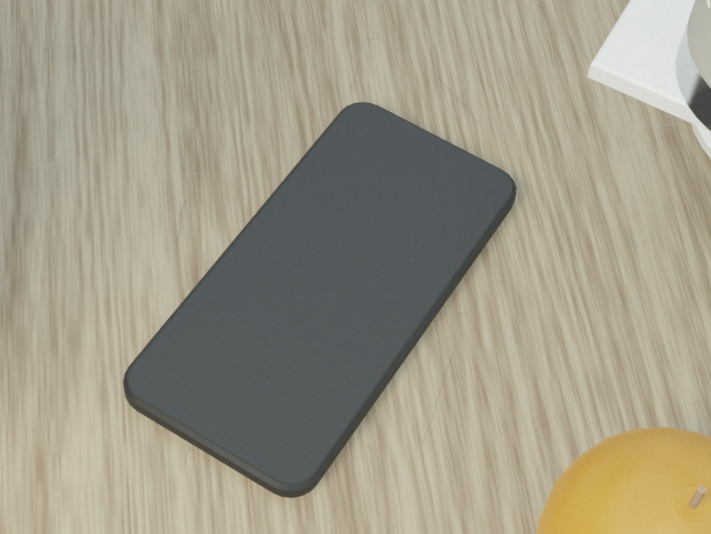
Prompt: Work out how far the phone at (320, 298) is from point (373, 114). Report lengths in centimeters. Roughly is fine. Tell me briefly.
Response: Straight line: 9 cm.

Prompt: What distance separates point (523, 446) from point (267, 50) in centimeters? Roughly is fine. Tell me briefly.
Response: I'd say 20 cm.

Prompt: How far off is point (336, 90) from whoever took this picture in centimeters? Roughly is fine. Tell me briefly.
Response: Depth: 60 cm.

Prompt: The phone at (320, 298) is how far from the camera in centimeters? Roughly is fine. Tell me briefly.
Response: It's about 54 cm away.

